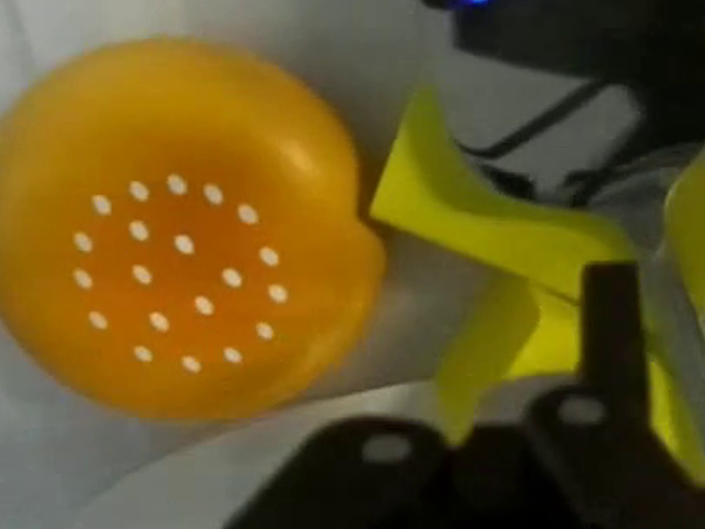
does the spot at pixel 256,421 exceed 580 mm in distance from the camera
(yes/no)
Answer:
no
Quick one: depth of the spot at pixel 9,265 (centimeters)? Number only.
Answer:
23.8
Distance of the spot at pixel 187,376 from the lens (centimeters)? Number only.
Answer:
23.8
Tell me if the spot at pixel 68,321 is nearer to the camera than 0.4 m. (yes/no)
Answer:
yes
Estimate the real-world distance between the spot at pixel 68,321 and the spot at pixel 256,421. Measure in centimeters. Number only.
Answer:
4.4
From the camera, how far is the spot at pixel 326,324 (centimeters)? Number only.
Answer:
23.0
